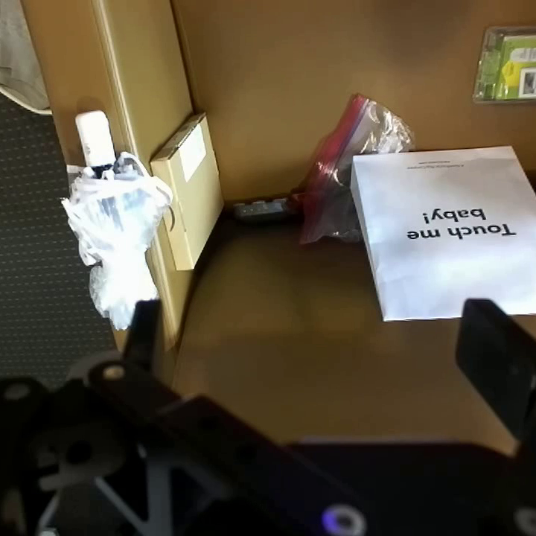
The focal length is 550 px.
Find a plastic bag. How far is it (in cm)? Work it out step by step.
Pixel: (373, 131)
Opposite edges: (312, 242), (387, 109)
Size in the image = √((387 − 312)² + (242 − 109)²) = 153 px
Actual size ≈ 22.6 cm
Distance from the camera = focal length × actual size / size in the image = 550 × 22.6 / 153 = 81.2 cm
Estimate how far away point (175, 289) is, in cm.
77.1
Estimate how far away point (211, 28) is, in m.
0.845
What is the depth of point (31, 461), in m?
0.098
